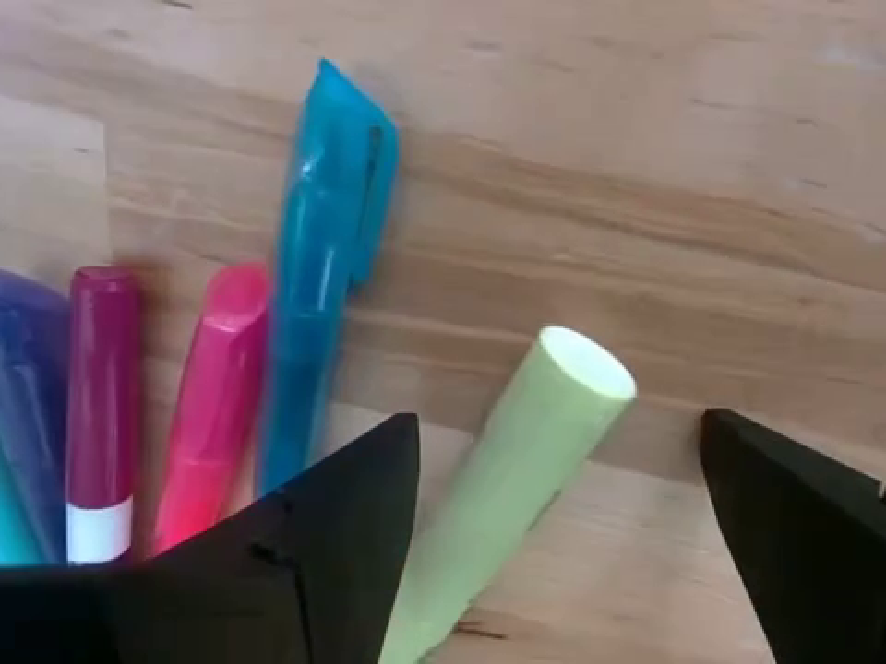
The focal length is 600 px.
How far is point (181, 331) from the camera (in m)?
0.12
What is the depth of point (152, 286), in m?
0.11
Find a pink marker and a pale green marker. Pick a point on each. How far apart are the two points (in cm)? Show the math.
Pink marker: pixel (229, 347), depth ≈ 10.4 cm
Pale green marker: pixel (569, 393), depth ≈ 10.2 cm
Offset across the image ≈ 5.9 cm
Depth offset = 10.4 - 10.2 = 0.2 cm
Straight-line distance = √(offset across the image² + depth offset²) = √(5.9² + 0.2²) = 5.9 cm
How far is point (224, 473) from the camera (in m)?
0.12
